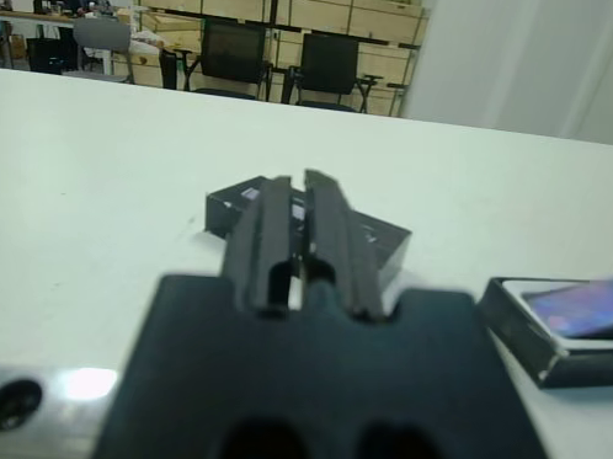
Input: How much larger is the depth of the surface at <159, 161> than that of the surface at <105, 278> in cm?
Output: 14.4
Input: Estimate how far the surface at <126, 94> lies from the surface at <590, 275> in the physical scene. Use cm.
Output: 60.1
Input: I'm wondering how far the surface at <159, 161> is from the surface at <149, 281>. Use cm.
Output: 17.4
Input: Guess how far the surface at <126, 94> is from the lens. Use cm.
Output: 54.2
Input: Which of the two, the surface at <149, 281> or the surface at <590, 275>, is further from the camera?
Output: surface at <590, 275>
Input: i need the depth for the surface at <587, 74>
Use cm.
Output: 239.1
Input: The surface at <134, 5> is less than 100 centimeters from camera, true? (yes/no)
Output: no
